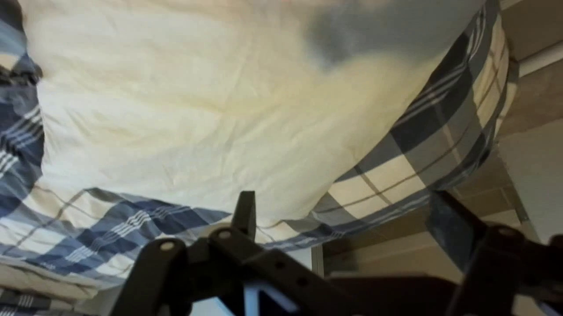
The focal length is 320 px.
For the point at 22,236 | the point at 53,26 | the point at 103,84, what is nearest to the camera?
the point at 53,26

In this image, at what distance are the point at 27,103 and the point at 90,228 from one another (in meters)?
0.482

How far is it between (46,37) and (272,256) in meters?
0.348

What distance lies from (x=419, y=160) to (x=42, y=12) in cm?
56.0

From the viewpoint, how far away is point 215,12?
0.257 metres

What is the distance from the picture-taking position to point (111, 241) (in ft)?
2.858

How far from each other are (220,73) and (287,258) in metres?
0.252

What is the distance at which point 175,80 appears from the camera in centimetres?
32.7

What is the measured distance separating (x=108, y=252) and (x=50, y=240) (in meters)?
0.147

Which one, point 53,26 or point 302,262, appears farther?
point 302,262

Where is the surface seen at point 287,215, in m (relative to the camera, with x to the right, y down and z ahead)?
(0.008, 0.111, 0.646)

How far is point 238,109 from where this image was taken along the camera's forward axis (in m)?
0.356

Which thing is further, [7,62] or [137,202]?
[137,202]

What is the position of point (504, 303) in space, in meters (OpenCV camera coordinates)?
(0.051, 0.033, 0.074)

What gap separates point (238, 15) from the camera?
260 millimetres

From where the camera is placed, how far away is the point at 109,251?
0.926m

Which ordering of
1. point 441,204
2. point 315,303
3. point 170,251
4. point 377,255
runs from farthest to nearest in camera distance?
point 377,255 → point 441,204 → point 170,251 → point 315,303

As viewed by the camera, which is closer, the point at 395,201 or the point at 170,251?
the point at 170,251

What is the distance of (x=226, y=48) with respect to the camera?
28.6 centimetres

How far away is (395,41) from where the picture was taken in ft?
0.957

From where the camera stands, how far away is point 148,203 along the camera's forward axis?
0.712 metres

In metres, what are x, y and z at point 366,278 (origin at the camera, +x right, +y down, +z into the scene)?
(0.024, 0.035, 0.095)

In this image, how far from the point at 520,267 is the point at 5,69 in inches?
18.52
